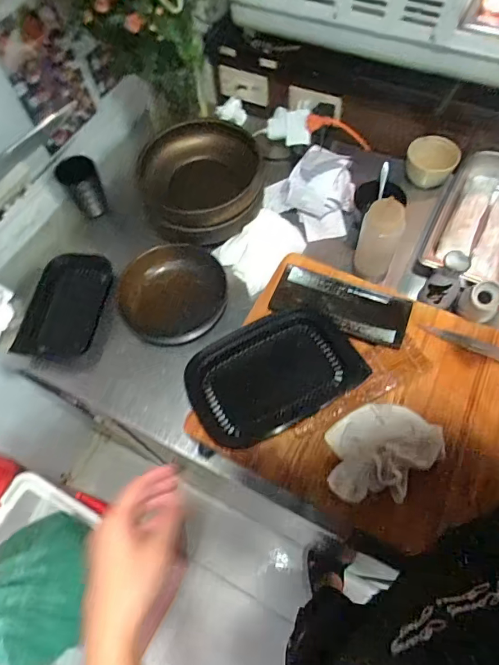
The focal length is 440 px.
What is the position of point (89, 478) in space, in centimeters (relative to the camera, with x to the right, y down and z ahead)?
(-51.6, 47.0, 143.1)

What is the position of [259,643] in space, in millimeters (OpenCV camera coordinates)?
(30, 906, 1293)

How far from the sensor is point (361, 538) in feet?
2.108

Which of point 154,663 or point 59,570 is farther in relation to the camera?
point 154,663

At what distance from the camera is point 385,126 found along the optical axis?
3.000ft

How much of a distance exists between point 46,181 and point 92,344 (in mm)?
327

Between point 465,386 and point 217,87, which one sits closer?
point 465,386

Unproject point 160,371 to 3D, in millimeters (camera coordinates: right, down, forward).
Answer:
(-154, 68, 767)

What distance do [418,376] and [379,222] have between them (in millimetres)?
247

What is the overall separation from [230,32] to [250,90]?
12.9 cm

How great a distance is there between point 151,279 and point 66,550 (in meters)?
0.509

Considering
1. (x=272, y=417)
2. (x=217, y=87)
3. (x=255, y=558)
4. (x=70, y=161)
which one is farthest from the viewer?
(x=255, y=558)

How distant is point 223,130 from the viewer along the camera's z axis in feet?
2.940

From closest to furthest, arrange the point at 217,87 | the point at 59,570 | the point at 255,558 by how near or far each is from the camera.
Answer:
1. the point at 59,570
2. the point at 217,87
3. the point at 255,558

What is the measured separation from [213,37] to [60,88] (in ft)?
1.144

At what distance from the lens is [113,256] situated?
1006 millimetres

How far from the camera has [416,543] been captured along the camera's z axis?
629 mm

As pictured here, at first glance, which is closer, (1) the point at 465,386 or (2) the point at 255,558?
(1) the point at 465,386

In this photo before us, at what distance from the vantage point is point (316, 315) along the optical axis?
0.733m

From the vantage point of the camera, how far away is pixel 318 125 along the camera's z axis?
0.946 m

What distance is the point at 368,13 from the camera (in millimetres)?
767

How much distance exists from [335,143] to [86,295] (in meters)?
0.611

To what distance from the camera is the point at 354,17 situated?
0.778 meters
